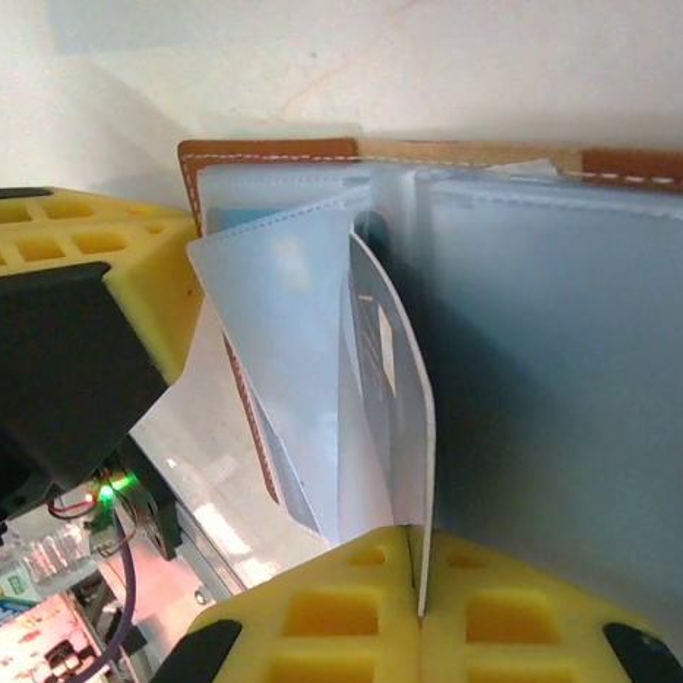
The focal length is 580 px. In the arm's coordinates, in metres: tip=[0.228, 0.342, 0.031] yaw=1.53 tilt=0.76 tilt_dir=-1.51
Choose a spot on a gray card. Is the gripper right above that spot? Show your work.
Gray card: at (388, 395)
Going straight down, the gripper lands at: (485, 502)
Gap right in the image ≈ -0.017 m
Gap up in the image ≈ 0.019 m
Image right, in the arm's axes = (cos(yaw), sin(yaw)) = (cos(1.53), sin(1.53)) = (0.041, 0.999)
Image up, in the arm's axes = (-sin(yaw), cos(yaw)) = (-0.999, 0.041)
Move = gap right × image right + gap up × image up = -0.017 × (0.041, 0.999) + 0.019 × (-0.999, 0.041) = (-0.020, -0.016) m
New position = tip + move = (0.228, 0.342) + (-0.020, -0.016) = (0.208, 0.326) m
Length of the move = √((-0.020)² + (-0.016)²) = 0.026 m
Lined up (within 0.02 m)? 0.026 ≥ 0.02, so no
